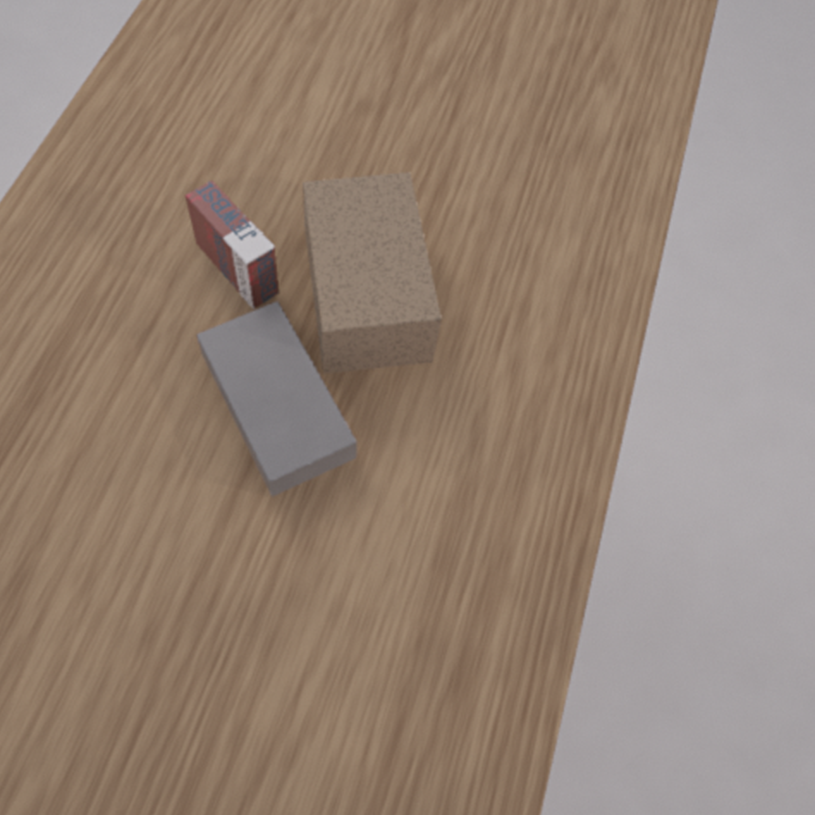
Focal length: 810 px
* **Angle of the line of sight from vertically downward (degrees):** 28
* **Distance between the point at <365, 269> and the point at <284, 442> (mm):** 135
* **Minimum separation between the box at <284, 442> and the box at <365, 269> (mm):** 9
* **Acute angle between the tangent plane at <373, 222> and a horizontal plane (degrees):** 0
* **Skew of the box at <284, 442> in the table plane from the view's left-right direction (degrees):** 61
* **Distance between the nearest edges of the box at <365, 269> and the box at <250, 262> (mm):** 26
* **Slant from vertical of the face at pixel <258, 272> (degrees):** 0
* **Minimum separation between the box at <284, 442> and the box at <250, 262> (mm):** 19
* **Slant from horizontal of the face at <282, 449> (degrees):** 0
